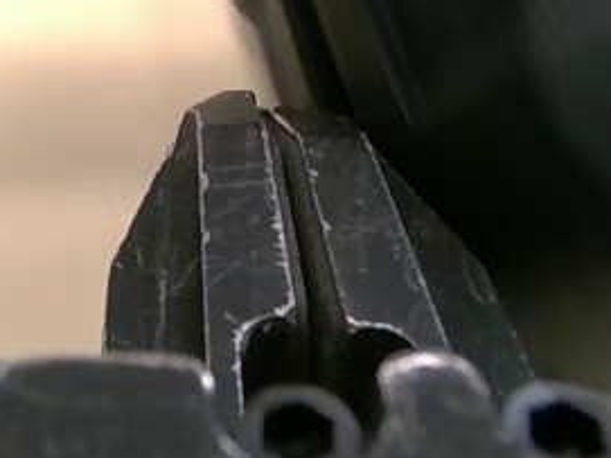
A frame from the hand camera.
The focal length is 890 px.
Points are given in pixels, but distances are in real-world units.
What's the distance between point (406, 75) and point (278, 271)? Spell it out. one inch
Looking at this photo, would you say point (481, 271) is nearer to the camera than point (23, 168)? yep
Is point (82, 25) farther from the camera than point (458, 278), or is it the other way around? point (82, 25)
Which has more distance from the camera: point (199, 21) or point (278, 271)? point (199, 21)
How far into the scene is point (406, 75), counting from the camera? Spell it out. three inches
